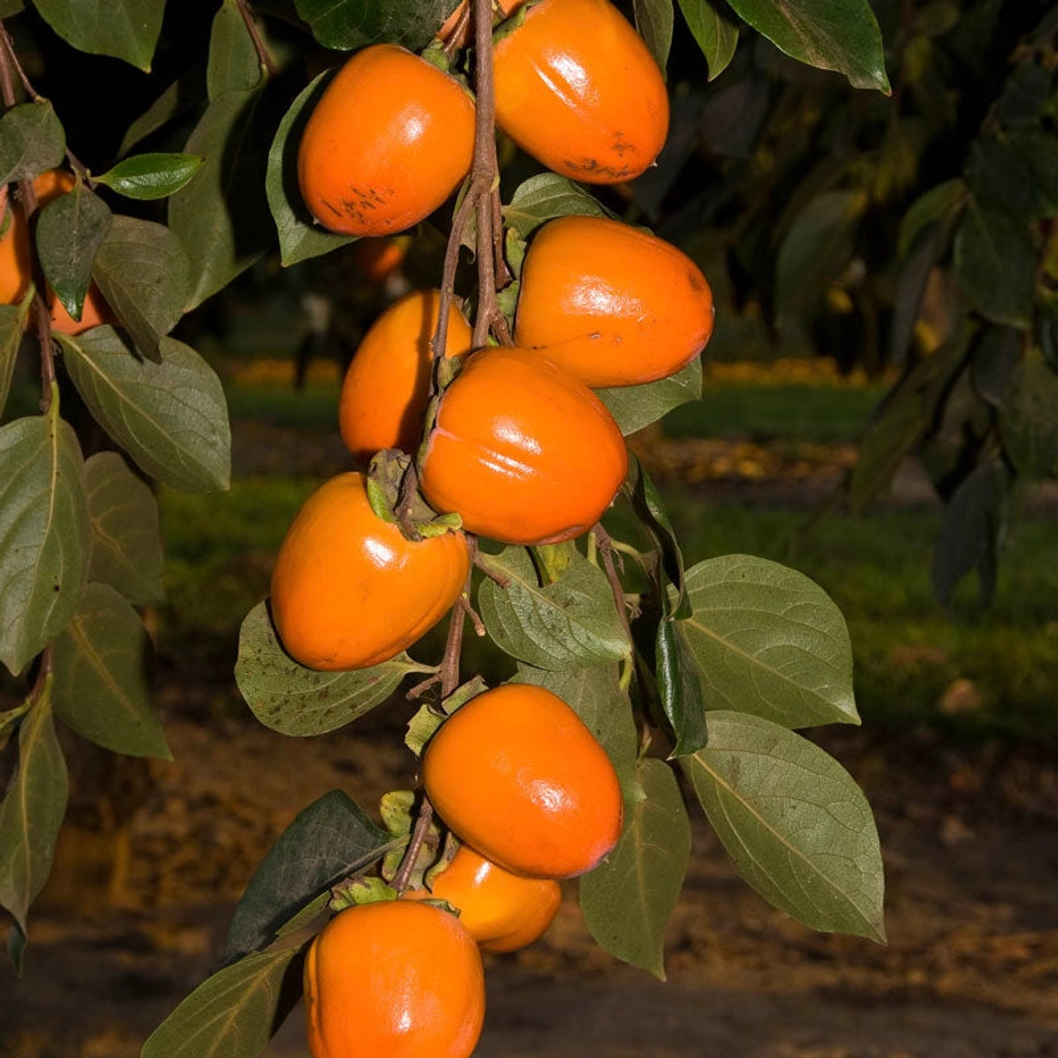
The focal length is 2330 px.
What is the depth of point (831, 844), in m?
0.909
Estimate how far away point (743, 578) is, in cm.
95.8
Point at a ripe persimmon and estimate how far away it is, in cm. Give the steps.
Pixel: (523, 451)
Opposite edges: (438, 409), (612, 496)
Apparent size = √((612 − 438)² + (496 − 409)²) = 195 px
Actual size ≈ 6.6 cm
Depth = focal length × actual size ÷ apparent size = 2330 × 6.6 ÷ 195 = 78.9 cm
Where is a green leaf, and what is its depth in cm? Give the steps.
Pixel: (225, 193)
Opposite edges: (199, 304), (241, 93)
Apparent size = √((241 − 199)² + (304 − 93)²) = 215 px
Actual size ≈ 9.3 cm
Depth = focal length × actual size ÷ apparent size = 2330 × 9.3 ÷ 215 = 100.8 cm
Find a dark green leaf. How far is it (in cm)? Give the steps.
Pixel: (792, 823)
Opposite edges: (710, 714), (882, 939)
Apparent size = √((882 − 710)² + (939 − 714)²) = 283 px
Actual size ≈ 11.2 cm
Depth = focal length × actual size ÷ apparent size = 2330 × 11.2 ÷ 283 = 92.2 cm
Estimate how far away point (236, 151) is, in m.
1.009
